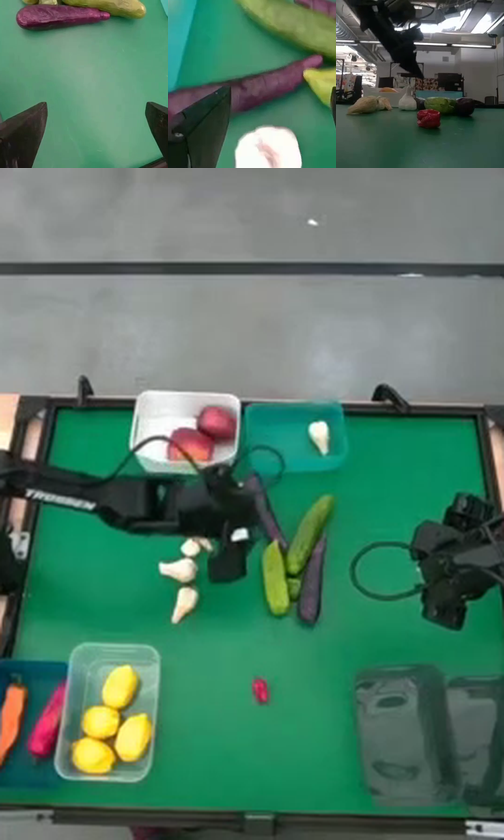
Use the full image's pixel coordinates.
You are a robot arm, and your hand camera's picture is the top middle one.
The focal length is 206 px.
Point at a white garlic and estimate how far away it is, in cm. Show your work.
Location: (267, 147)
Endpoints: (236, 148), (298, 148)
Size in the image = 298 − 236 = 62 px
True size ≈ 5.2 cm
Depth = focal length × true size ÷ size in the image = 206 × 5.2 ÷ 62 = 17.3 cm
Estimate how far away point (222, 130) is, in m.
0.088
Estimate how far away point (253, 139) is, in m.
0.168
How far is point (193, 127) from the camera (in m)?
0.062
